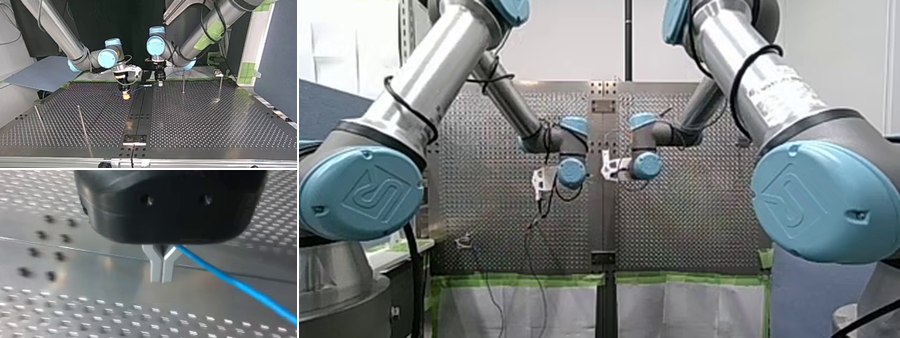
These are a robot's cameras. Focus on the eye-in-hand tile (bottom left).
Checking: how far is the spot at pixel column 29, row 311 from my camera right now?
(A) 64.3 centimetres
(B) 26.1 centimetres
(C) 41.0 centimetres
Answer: B
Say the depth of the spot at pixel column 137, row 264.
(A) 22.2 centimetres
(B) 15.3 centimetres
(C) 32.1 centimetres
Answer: C
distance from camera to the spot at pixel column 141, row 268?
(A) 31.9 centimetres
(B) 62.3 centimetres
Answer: A
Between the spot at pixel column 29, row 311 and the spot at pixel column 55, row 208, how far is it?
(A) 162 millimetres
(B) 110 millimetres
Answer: A
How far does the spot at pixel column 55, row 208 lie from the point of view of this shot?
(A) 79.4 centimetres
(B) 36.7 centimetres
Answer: B
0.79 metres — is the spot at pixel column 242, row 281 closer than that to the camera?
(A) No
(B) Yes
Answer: B
